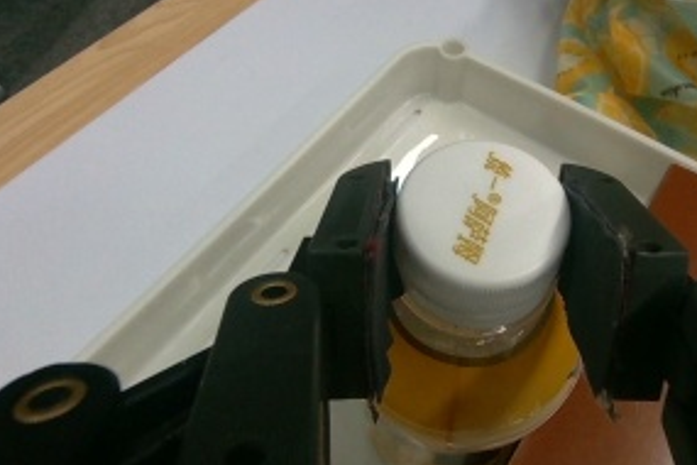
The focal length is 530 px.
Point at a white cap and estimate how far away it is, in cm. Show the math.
Location: (480, 199)
Endpoints: (483, 143), (483, 326)
Span in the image = 326 - 143 = 183 px
Real span ≈ 3.4 cm
Depth = focal length * real span / span in the image = 530 * 3.4 / 183 = 9.8 cm
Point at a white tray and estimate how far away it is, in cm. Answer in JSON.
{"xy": [441, 99], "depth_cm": 32.4}
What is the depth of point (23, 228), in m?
0.274
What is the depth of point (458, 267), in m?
0.086
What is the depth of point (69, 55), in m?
1.247
